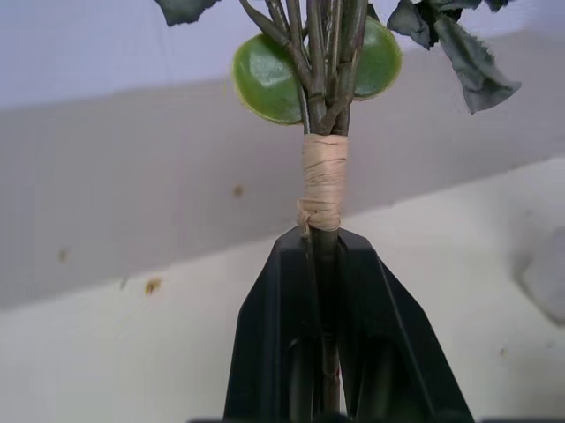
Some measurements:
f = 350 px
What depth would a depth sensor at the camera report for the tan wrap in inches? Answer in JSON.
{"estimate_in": 3.4}
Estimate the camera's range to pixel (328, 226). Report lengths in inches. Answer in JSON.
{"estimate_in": 3.4}
